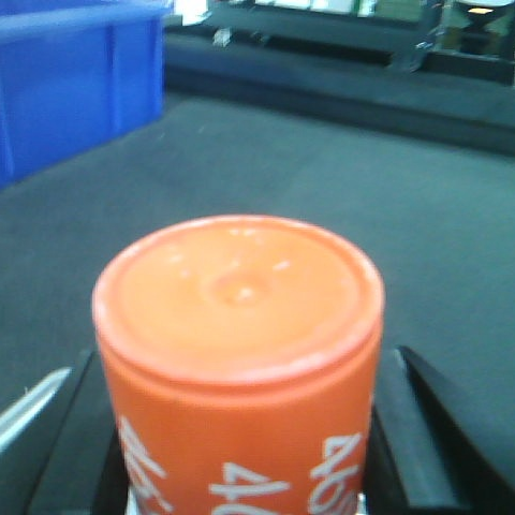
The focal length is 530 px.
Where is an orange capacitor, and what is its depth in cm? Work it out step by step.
Pixel: (240, 355)
Opposite edges: (103, 365), (376, 365)
Span in pixels = 376 - 103 = 273 px
True span: about 3.7 cm
Depth = focal length * true span / span in pixels = 530 * 3.7 / 273 = 7.2 cm
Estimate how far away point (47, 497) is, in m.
0.07
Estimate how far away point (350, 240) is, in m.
0.53
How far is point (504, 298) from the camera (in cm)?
45.9
